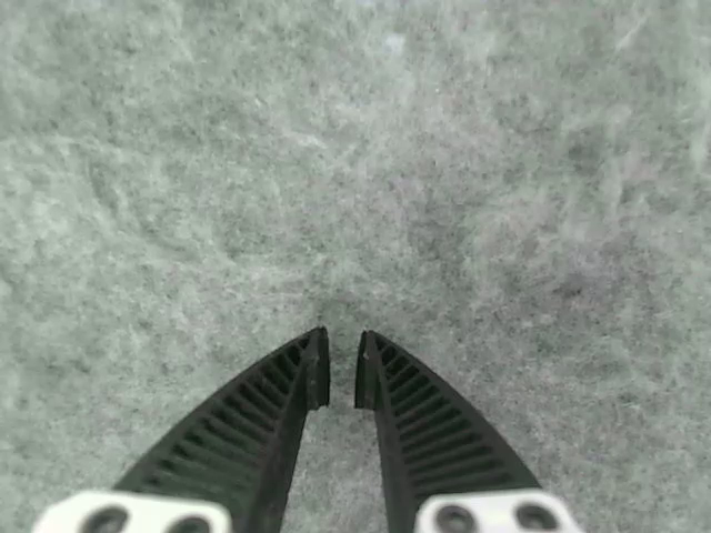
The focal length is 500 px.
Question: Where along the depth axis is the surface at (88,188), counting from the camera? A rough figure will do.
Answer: About 5 inches

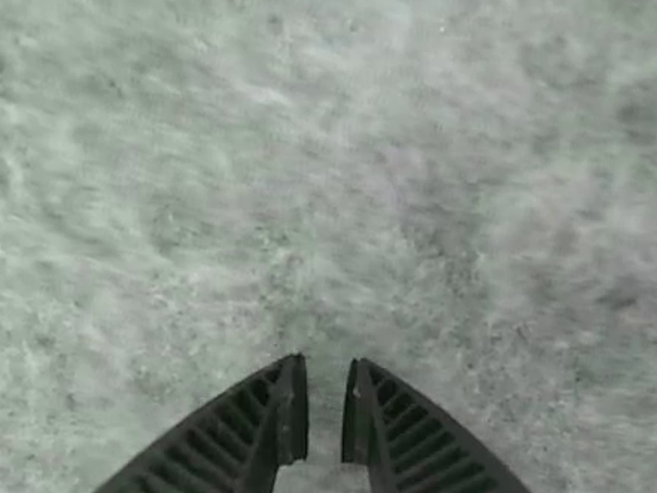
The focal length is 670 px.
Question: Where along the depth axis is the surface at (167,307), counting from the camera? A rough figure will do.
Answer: About 5 inches

